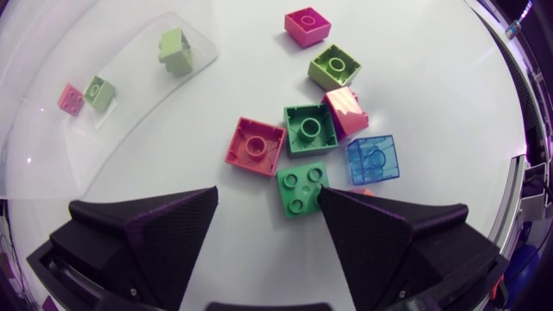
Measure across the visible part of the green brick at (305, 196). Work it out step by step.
Real size ≈ 3.1 cm
Edge pixels: (299, 166), (309, 214)
Size in pixels = sqrt((309 - 299)^2 + (214 - 166)^2) = 49 px
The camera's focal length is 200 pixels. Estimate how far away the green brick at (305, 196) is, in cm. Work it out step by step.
Depth = focal length * real size / size in pixels = 200 * 3.1 / 49 = 12.7 cm
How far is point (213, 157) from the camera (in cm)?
14.5
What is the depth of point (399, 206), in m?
0.055
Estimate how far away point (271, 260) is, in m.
0.123
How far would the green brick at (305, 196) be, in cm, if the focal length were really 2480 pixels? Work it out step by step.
Depth = focal length * real size / size in pixels = 2480 * 3.1 / 49 = 156.9 cm
